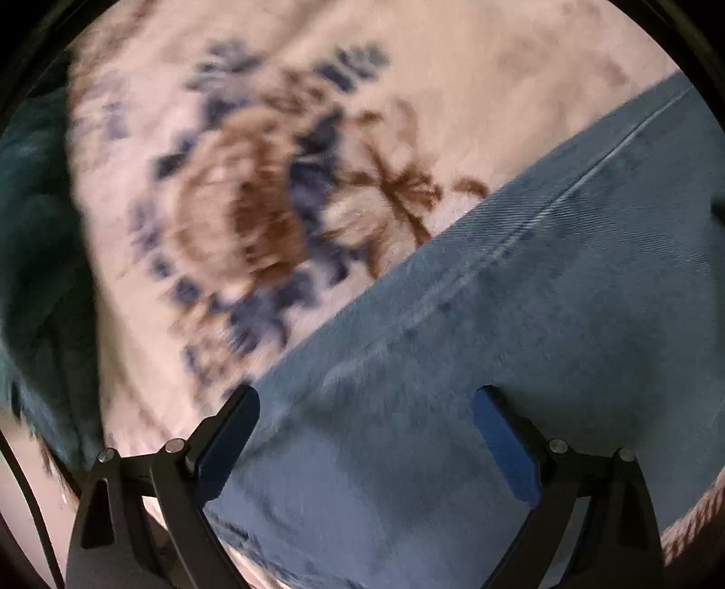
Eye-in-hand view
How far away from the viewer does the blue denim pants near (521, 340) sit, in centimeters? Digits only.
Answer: 11.7
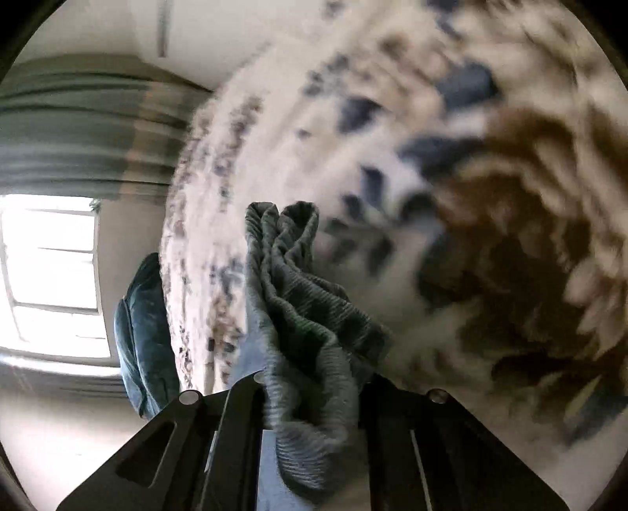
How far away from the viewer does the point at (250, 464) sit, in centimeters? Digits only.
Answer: 4.3
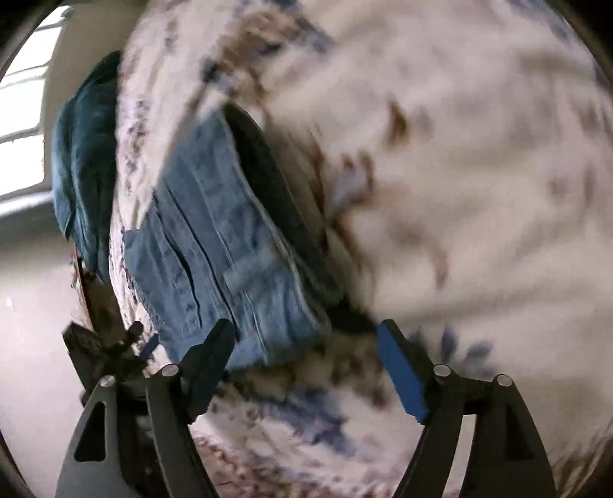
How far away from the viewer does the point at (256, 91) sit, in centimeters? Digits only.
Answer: 20.4
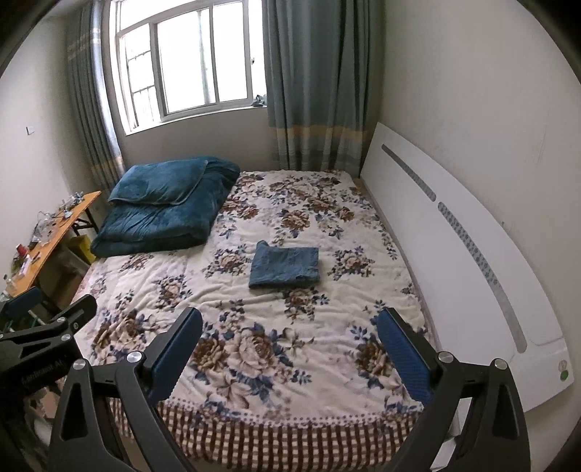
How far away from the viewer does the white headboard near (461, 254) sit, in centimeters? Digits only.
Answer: 62.7
